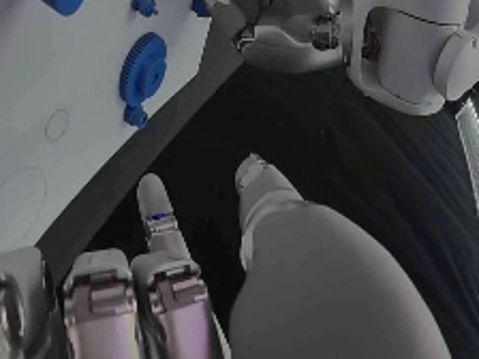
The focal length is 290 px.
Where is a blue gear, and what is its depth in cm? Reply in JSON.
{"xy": [144, 71], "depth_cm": 24.3}
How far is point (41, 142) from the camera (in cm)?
17.9
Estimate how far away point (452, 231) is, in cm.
132.3
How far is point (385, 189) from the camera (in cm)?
120.3
